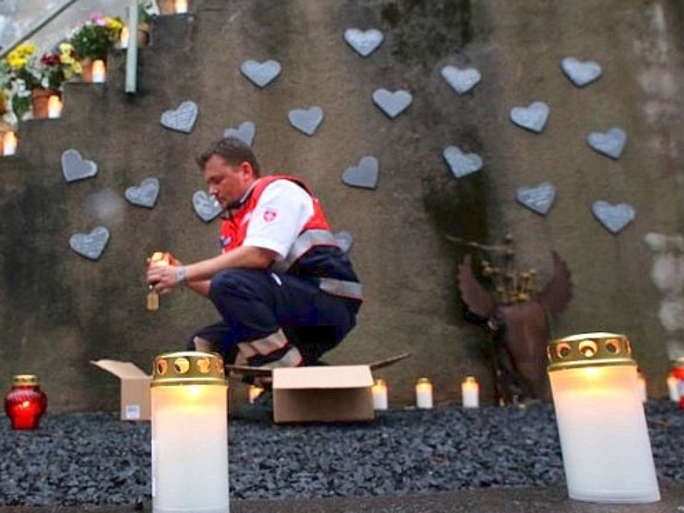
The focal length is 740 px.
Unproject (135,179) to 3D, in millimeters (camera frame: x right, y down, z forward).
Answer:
(-1016, -377, 3569)

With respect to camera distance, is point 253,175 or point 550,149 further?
point 550,149

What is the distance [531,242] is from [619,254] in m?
0.43

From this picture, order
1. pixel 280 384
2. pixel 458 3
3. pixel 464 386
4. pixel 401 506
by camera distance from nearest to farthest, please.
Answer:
1. pixel 401 506
2. pixel 280 384
3. pixel 464 386
4. pixel 458 3

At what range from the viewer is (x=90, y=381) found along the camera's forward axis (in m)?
3.35

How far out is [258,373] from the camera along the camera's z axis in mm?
2434

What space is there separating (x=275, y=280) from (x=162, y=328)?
1210 mm

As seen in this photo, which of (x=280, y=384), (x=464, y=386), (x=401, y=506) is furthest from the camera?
(x=464, y=386)

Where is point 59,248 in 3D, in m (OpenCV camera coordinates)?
(-1.35, -0.04, 3.47)

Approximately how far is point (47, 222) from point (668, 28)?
335cm

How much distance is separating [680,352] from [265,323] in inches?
85.4

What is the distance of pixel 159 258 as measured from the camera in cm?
230

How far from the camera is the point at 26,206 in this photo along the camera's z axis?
3.49 m

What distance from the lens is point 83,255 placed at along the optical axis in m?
3.48

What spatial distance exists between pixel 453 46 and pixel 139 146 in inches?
68.4

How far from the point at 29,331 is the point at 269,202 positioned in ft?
5.38

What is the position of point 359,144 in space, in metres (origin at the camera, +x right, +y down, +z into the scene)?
(0.09, -0.57, 3.72)

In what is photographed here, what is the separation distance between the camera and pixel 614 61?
3.90 m

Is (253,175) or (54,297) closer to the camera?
(253,175)

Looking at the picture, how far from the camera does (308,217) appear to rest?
2.49 meters

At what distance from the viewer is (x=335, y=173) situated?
368 centimetres

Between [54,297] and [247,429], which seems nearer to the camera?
[247,429]

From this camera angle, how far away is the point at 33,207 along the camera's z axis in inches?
137
